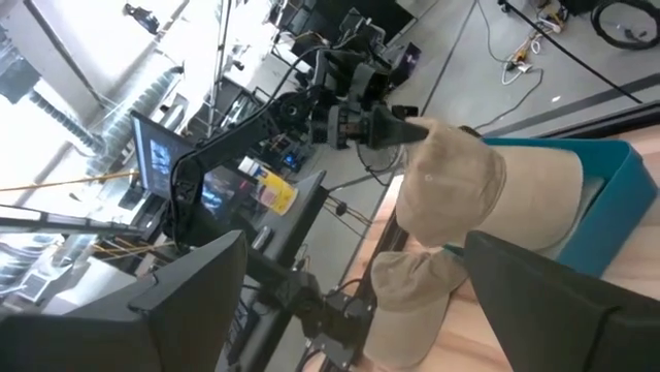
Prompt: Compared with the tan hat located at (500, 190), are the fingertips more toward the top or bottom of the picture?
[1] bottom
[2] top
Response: [1]

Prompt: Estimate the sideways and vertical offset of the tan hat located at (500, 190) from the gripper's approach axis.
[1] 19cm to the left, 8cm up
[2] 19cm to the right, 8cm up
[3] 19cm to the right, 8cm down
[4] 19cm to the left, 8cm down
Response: [3]

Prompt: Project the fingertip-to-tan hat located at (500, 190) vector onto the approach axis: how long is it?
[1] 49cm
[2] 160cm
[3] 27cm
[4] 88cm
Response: [3]

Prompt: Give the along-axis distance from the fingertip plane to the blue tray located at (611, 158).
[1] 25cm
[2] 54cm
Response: [1]

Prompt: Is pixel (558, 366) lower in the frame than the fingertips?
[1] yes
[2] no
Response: [1]

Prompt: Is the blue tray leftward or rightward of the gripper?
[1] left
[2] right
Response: [2]

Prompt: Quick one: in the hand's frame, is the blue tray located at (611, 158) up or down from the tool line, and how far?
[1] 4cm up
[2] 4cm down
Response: [2]

